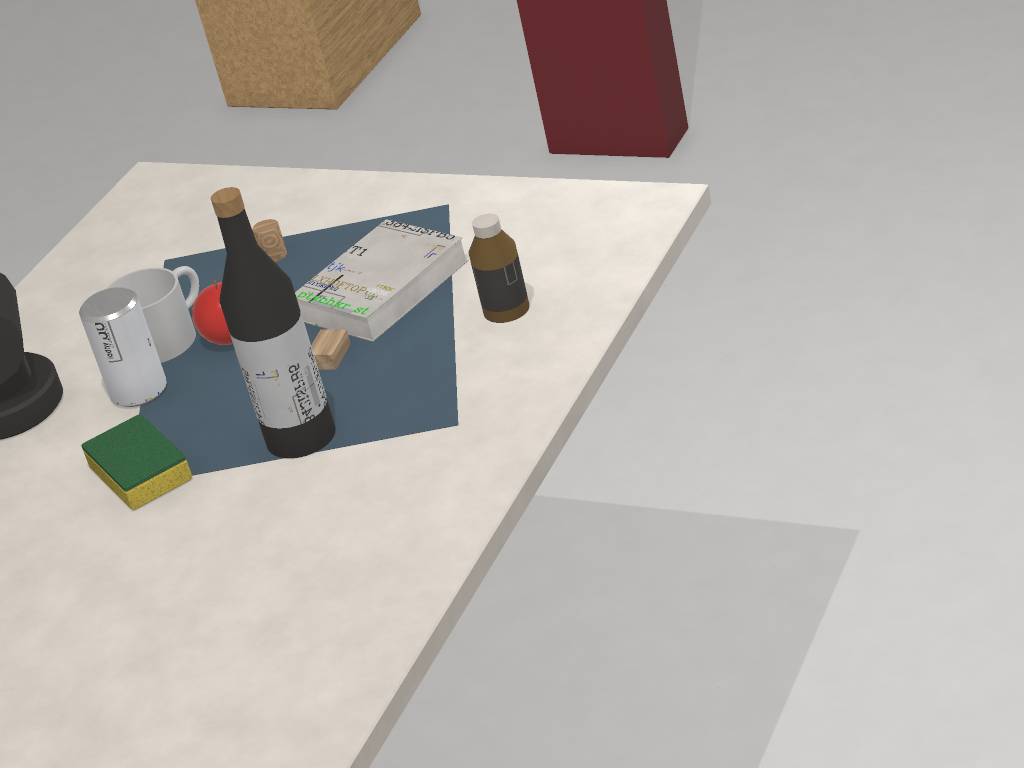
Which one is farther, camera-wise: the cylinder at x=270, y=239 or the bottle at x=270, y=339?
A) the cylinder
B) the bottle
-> A)
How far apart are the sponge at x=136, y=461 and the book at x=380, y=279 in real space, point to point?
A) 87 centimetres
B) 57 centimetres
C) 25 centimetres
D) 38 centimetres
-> D)
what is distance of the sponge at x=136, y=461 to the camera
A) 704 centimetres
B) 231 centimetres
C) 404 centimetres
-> B)
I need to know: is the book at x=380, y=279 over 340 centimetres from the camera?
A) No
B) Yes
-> A)
